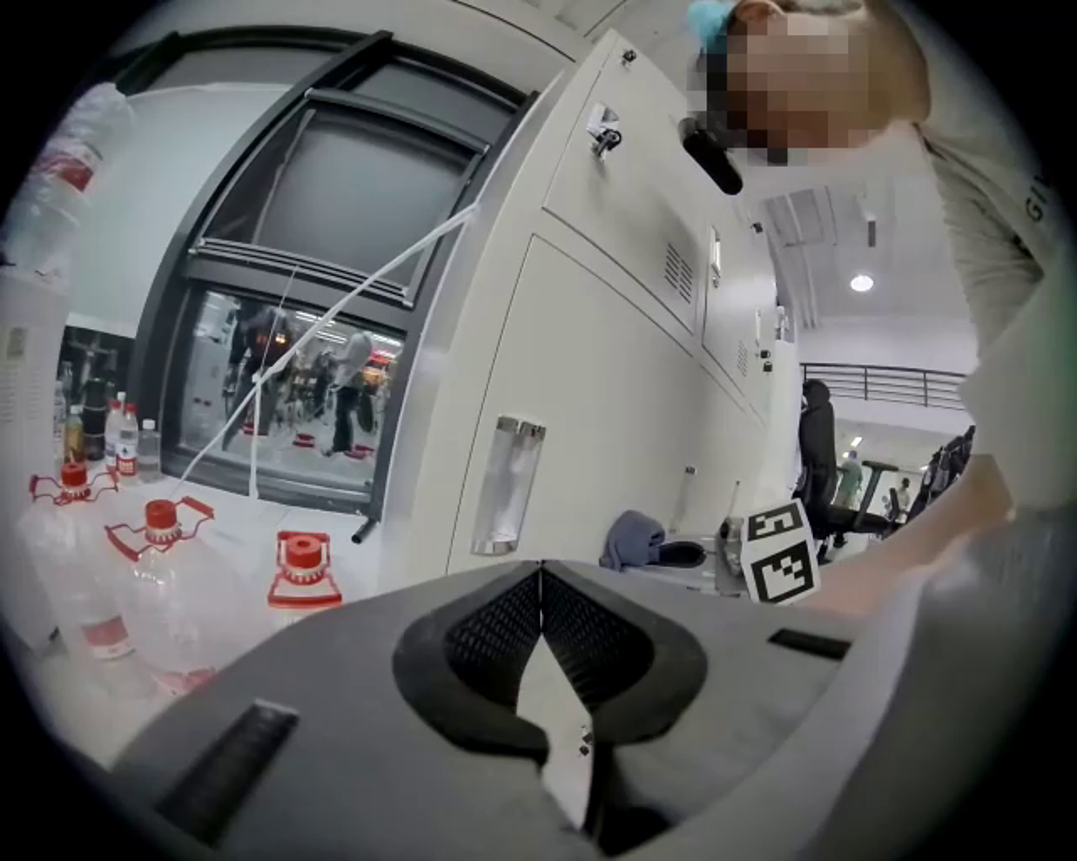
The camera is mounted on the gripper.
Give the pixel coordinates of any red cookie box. no red cookie box in this image
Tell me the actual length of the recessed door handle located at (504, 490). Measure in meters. 0.107
